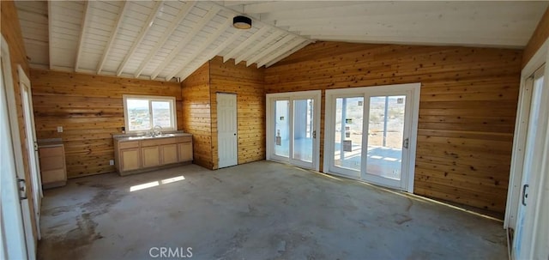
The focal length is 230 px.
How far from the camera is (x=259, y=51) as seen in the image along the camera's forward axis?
5.55 metres

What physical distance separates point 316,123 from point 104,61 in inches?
186

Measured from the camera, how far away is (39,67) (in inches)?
179

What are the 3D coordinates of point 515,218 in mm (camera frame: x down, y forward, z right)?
(1090, 2803, 2979)

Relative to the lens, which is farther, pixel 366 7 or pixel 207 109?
pixel 207 109

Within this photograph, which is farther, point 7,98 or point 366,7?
point 366,7

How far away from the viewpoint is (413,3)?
2.43 metres

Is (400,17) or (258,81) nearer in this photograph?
(400,17)

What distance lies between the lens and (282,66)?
611 cm

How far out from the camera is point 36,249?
2.44 meters

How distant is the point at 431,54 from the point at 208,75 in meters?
4.53

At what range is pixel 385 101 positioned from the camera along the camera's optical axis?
4.41 metres

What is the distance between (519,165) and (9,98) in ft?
17.4

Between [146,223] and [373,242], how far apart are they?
2913mm

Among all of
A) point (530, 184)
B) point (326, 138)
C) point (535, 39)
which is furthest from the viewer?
point (326, 138)

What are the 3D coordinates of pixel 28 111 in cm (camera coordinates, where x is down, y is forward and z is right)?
(-29, 367, -397)

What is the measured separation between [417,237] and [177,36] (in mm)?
4890

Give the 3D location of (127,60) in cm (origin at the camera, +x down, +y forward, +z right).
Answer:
(-143, 468, -303)

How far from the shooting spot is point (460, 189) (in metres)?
3.67

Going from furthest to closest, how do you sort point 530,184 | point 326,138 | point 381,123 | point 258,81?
point 258,81 > point 326,138 > point 381,123 > point 530,184

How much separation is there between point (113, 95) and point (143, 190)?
2655 millimetres

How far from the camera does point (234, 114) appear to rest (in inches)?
239

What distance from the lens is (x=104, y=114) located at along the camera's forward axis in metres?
5.35
